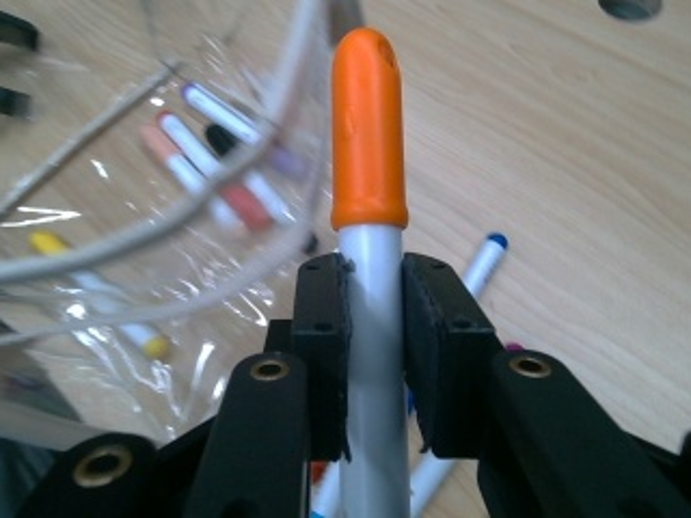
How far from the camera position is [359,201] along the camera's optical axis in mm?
114

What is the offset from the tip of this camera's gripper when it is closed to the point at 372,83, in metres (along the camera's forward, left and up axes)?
(0.010, -0.002, 0.053)

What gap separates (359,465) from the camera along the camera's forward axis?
9.9 cm

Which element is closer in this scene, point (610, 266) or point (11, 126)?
point (610, 266)

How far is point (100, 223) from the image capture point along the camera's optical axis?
0.336 metres

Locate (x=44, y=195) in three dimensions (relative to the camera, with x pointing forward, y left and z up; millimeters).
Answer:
(349, 230, 49)

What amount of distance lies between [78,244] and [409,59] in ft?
0.962

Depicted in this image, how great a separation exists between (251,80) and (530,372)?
0.368m

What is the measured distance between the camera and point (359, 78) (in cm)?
12.4

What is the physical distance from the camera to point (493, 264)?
0.296m

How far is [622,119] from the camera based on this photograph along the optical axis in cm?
34.8

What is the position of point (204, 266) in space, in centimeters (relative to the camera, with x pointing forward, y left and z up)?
(31.6, 9.6, -0.5)

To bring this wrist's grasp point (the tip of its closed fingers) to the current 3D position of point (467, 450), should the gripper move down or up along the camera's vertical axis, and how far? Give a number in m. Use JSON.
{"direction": "down", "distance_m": 0.027}

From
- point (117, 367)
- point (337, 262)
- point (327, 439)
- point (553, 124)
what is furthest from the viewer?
point (553, 124)

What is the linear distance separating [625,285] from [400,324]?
0.806 feet

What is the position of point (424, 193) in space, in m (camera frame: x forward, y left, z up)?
(0.331, -0.055, 0.046)

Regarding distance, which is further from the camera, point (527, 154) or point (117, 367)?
point (527, 154)

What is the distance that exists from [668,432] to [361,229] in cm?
24.6

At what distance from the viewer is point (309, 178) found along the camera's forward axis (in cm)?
33.9

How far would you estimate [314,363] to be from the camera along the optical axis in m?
0.078

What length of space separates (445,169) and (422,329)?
0.268m

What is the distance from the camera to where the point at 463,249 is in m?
0.311

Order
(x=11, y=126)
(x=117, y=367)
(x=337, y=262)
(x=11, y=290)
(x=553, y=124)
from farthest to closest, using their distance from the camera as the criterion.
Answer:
1. (x=11, y=126)
2. (x=553, y=124)
3. (x=11, y=290)
4. (x=117, y=367)
5. (x=337, y=262)

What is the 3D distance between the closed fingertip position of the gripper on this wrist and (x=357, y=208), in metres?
0.019

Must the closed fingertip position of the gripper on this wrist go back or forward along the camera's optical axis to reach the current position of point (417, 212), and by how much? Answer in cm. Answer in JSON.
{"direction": "forward", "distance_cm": 21.2}

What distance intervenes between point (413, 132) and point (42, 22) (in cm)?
37.6

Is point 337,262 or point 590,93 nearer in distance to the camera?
point 337,262
